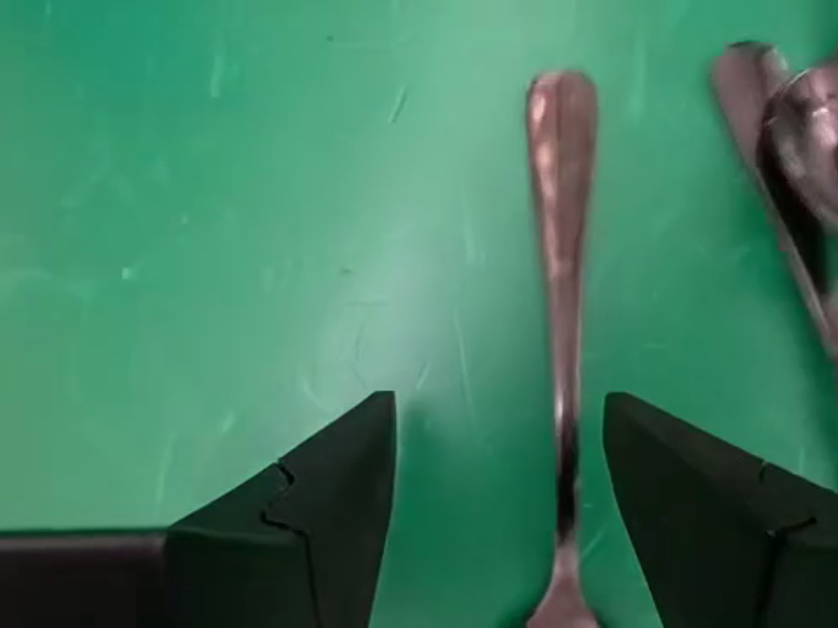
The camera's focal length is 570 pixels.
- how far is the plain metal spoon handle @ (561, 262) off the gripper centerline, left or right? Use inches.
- Maybe 0.6 inches right.
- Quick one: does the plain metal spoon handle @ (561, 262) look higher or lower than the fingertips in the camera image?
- The plain metal spoon handle @ (561, 262) is higher in the camera image.
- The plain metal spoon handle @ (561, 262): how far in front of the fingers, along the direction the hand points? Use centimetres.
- Close to 2.7 centimetres.
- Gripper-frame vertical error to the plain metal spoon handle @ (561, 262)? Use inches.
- You'd move 0.9 inches up.
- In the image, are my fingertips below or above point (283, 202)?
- In the image, the fingertips are below point (283, 202).
